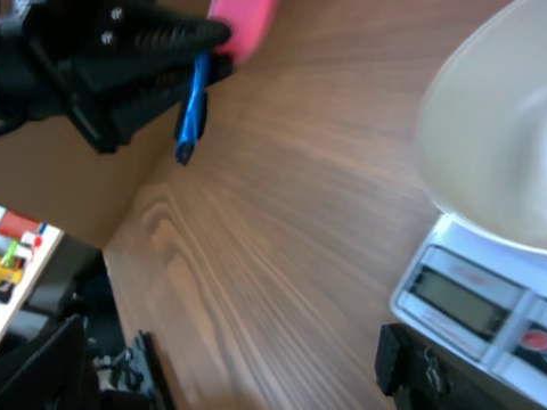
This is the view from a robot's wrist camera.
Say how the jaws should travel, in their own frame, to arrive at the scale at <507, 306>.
16.5cm right; 7.9cm down; 10.7cm forward
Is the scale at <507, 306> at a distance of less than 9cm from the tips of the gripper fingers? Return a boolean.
False
